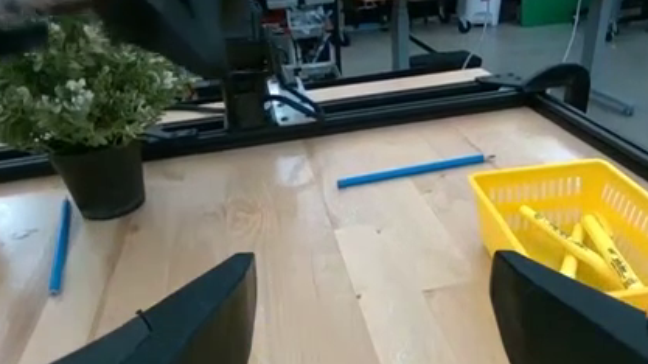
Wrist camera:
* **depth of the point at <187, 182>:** 55.1 cm
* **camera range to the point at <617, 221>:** 37.5 cm
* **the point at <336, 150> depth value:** 59.6 cm
